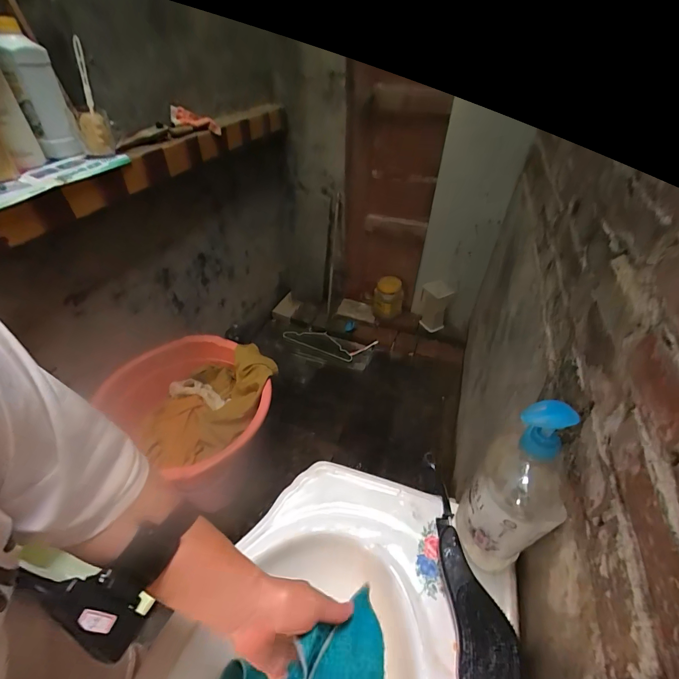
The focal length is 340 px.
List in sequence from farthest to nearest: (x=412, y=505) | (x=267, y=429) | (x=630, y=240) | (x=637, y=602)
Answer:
(x=267, y=429) > (x=412, y=505) > (x=630, y=240) > (x=637, y=602)

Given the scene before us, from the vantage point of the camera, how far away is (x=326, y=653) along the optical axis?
1.123ft

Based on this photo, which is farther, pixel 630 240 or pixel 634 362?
pixel 630 240

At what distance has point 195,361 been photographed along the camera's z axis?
3.795 feet

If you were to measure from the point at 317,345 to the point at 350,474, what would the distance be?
1.347 metres

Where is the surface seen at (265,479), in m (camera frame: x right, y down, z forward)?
(-0.284, 0.539, 1.308)

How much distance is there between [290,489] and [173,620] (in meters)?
0.211

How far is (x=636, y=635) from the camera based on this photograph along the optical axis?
0.829ft

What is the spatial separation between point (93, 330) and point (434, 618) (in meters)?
1.041

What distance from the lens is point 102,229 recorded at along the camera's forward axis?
0.868 meters

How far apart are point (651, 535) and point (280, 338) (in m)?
1.800

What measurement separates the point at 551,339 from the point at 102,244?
1.055 m

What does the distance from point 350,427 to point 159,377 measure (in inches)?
29.06

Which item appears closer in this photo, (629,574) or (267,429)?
(629,574)

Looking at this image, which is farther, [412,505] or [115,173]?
[115,173]

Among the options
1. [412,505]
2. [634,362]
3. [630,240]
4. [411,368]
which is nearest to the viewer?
[634,362]

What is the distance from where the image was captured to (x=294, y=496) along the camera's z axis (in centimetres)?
54.4

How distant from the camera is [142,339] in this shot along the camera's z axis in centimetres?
113.3

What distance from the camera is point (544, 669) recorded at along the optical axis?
350mm

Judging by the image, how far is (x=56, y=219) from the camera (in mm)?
806

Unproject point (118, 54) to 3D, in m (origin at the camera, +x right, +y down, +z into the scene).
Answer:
(-0.633, -0.818, 0.978)

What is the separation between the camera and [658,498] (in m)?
0.267

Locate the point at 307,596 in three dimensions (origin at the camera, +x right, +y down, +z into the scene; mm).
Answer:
(-31, 250, 331)
